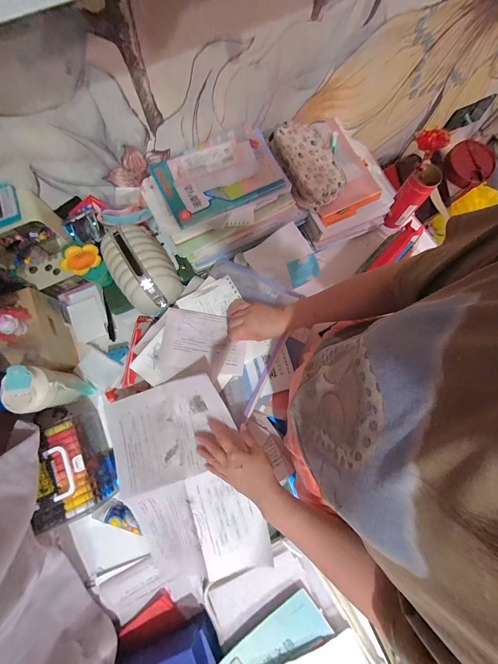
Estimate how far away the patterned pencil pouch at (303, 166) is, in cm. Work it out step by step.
Endpoints: (288, 121), (327, 204)
Real size ≈ 22.6 cm
Apparent size = √((327 − 288)² + (204 − 121)²) = 92 px
Focal length ≈ 260 px
Depth = focal length × real size ÷ apparent size = 260 × 22.6 ÷ 92 = 63.9 cm
